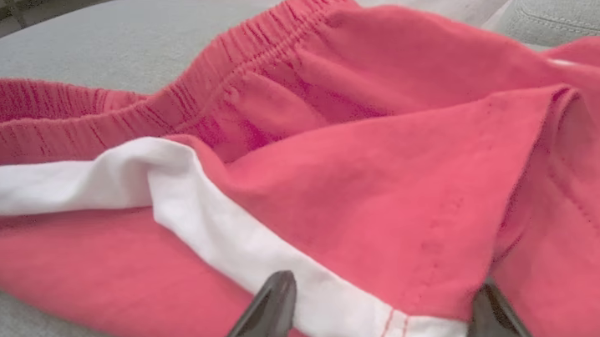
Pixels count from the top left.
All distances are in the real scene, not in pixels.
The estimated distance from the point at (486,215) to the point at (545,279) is 22mm.
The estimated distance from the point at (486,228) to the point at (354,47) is 73mm.
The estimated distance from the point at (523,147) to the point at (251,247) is 75mm.
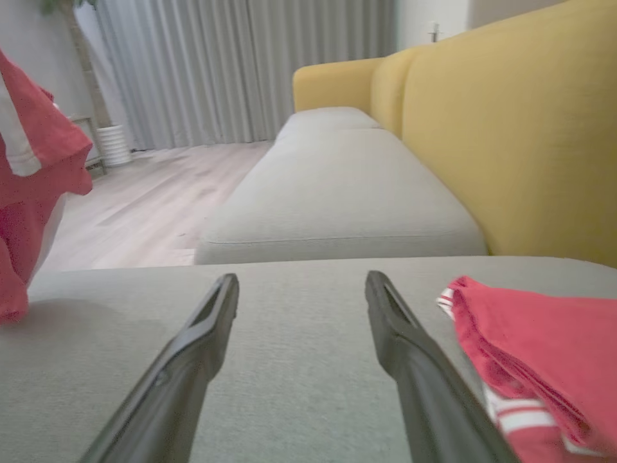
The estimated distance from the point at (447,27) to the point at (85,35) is 3214mm.
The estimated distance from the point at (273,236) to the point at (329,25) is 3336mm.
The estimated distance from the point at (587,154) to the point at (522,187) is 98mm.
